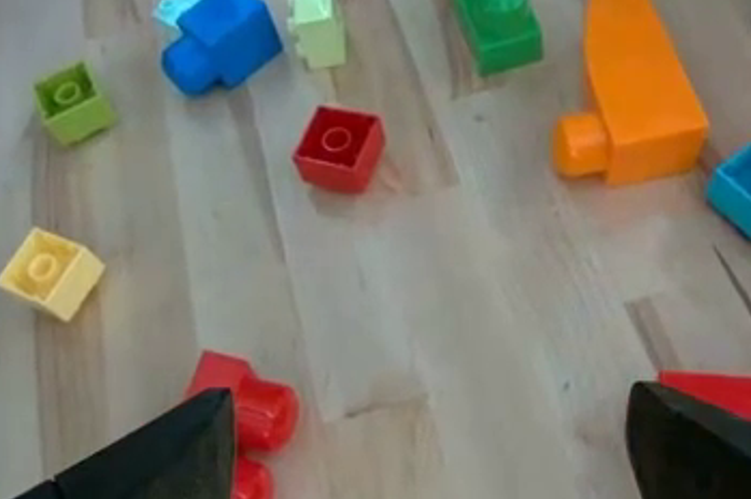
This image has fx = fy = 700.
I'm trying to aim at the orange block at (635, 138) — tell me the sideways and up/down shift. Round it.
right: 9 cm, up: 2 cm
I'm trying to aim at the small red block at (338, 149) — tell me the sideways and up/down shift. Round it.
left: 3 cm, up: 1 cm
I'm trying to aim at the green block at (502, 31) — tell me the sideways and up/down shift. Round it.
right: 5 cm, up: 6 cm
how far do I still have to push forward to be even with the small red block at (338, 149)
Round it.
around 23 cm
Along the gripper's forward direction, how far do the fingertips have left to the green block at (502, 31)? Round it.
around 26 cm
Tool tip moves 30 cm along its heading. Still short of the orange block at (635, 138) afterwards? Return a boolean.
false
